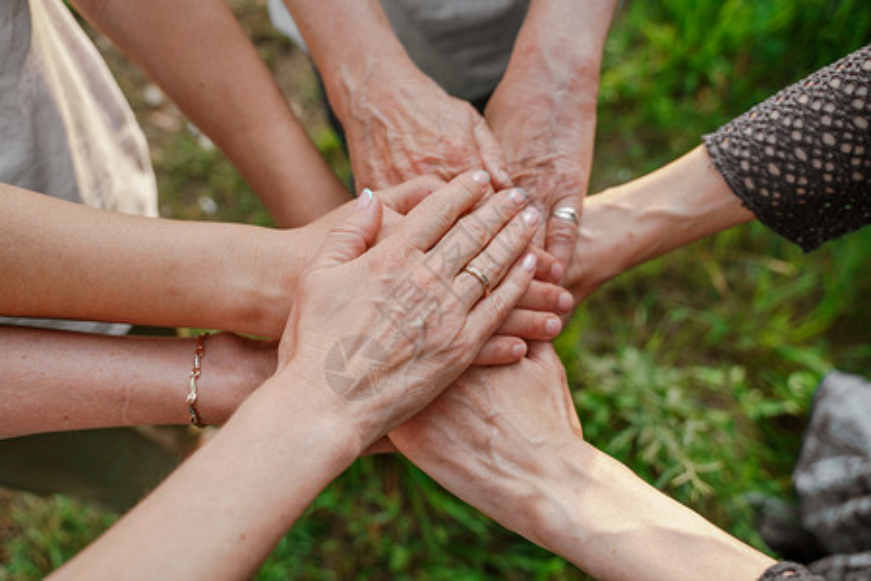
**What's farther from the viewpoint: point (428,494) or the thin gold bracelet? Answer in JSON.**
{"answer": "point (428,494)"}

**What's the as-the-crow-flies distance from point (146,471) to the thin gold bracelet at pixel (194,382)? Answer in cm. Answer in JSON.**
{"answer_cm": 16.6}

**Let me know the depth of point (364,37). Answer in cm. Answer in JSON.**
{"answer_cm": 62.3}

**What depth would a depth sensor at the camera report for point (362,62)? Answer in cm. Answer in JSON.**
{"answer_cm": 62.7}

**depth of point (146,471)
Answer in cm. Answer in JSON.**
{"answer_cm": 70.3}

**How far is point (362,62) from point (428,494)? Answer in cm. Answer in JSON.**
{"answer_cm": 33.1}

